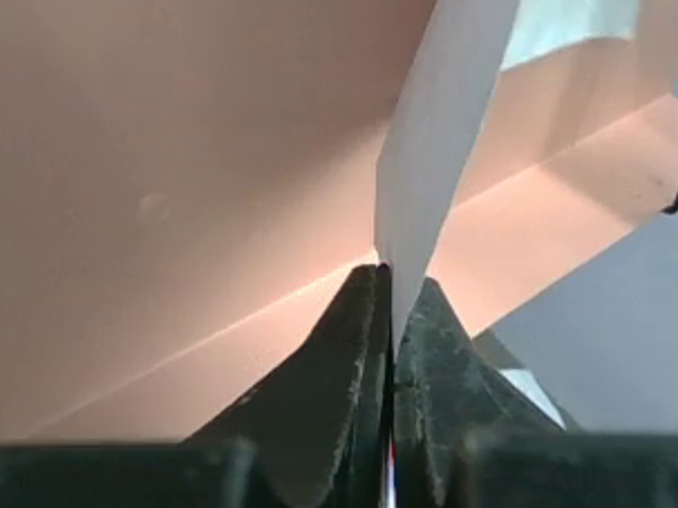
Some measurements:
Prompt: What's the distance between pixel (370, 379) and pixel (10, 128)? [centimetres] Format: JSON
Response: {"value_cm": 7.9}

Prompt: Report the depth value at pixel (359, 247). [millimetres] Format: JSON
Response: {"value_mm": 249}

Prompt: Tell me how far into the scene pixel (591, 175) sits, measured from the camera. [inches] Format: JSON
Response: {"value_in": 12.1}

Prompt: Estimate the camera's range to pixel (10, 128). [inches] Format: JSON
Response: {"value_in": 5.9}

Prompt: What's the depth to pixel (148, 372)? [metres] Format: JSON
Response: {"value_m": 0.215}

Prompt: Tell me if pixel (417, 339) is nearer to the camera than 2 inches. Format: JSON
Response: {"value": false}

